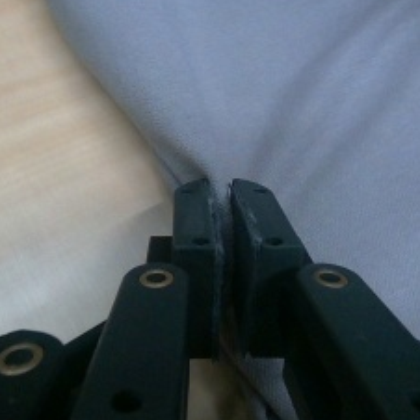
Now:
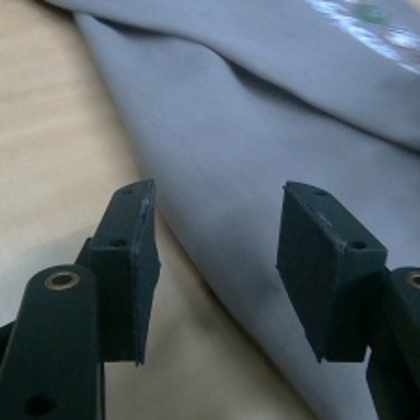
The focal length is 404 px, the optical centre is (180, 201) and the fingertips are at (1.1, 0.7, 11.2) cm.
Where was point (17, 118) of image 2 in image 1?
[0, 119]
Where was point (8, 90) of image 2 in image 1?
out of view
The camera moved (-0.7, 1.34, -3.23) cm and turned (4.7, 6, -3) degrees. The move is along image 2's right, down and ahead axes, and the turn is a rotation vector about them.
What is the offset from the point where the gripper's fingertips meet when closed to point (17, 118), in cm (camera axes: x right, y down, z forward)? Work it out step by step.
Match in image 1: (0, 119)
Lens distortion: small
With the camera's turn undone = (0, 119) rotated by (-4.7, -6, 3) degrees = (-46, 139)
Parallax in x = -46 − 17 = -63 px
Pixels from centre = -46 − 180 = -226 px
Depth = (focal length × move right − pixels from centre × move ahead) / parallax = (404 × (-0.7) − (-226) × (-3.23)) / (-63) = (-282.8 − 729.98) / (-63) = -1012.78 / (-63) = 16.1 cm
Right of the camera = (x − centre x) × depth / focal length = (17 − 180) × 16.1 / 404 = -6.5 cm
Down from the camera = (y − centre y) × depth / focal length = (118 − 201) × 16.1 / 404 = -3.3 cm
Offset = (right, down, depth) − fingertips = (-6.5, -3.3, 16.1) − (1.1, 0.7, 11.2) = (-7.6, -4.0, 4.9) cm
Between the fingers? no
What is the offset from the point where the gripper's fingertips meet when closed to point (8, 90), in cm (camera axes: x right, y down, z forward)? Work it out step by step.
Match in image 1: out of view, so can't triangulate
Estimated depth ≈ 16.7 cm
Right of the camera = (x − centre x) × depth / focal length = (8 − 180) × 16.7 / 404 = -7.1 cm
Down from the camera = (y − centre y) × depth / focal length = (90 − 201) × 16.7 / 404 = -4.6 cm
Offset = (right, down, depth) − fingertips = (-7.1, -4.6, 16.7) − (1.1, 0.7, 11.2) = (-8.2, -5.3, 5.5) cm
Between the fingers? no
